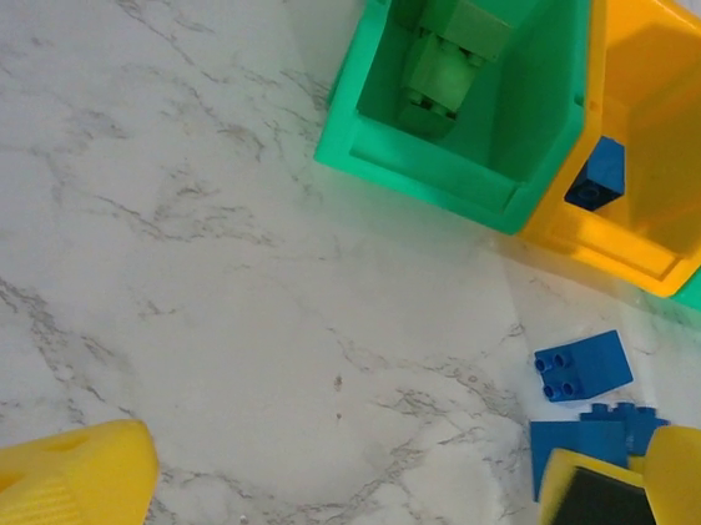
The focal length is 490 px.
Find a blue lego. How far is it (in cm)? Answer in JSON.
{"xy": [586, 368], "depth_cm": 27.0}
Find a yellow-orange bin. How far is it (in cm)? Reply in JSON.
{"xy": [661, 87], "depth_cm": 36.2}
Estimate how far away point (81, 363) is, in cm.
20.4
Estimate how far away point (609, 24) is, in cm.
32.6
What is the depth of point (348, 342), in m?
0.25
